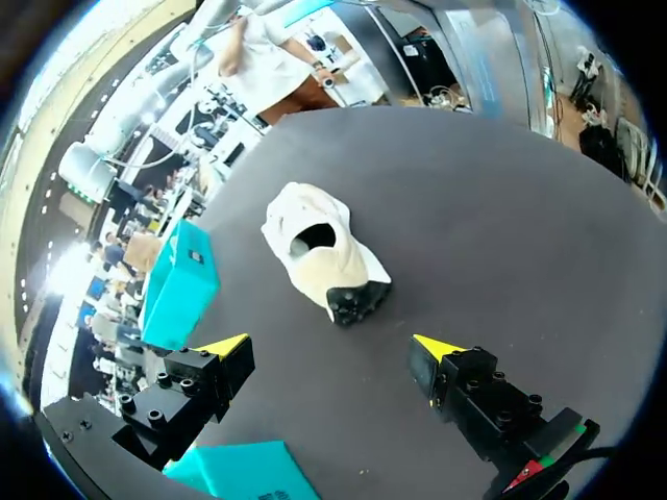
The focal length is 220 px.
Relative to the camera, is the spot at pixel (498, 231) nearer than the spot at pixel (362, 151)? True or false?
True.

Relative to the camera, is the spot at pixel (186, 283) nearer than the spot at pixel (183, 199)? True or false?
True.

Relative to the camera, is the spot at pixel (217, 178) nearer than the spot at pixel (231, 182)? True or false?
False.

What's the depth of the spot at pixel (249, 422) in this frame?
11.1 inches.

